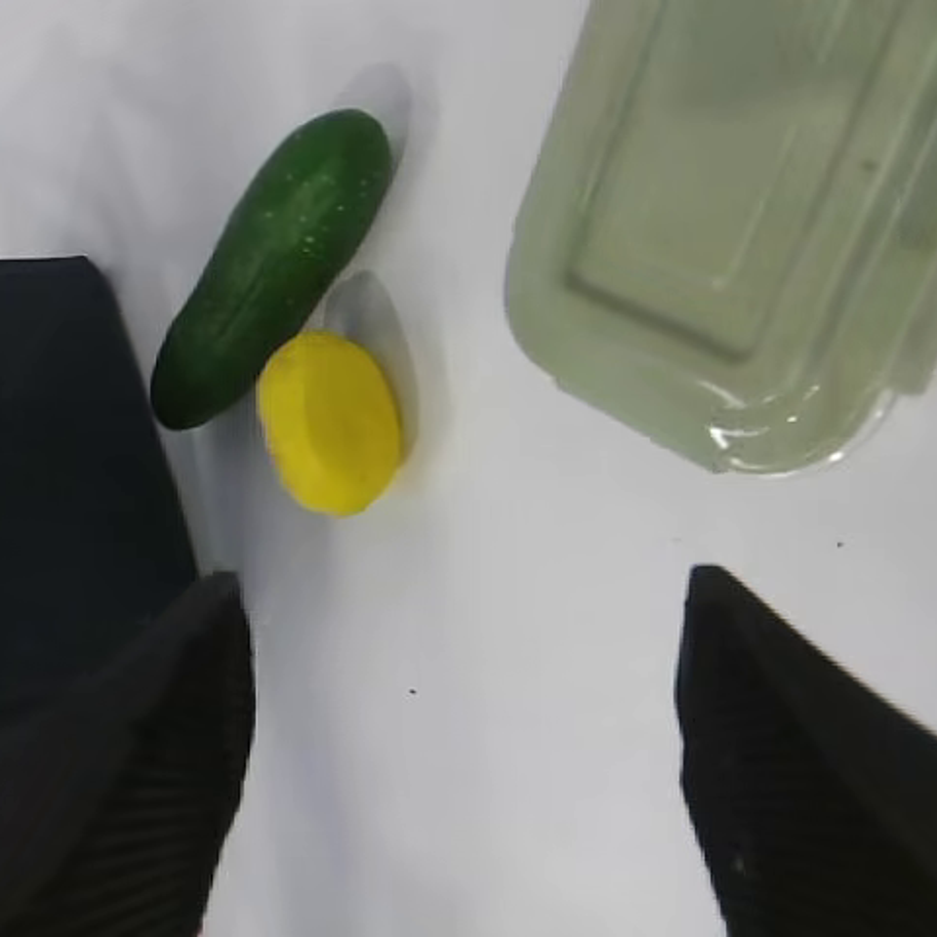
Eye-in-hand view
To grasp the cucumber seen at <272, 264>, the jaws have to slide left.
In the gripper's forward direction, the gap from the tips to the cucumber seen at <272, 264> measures 24.0cm.
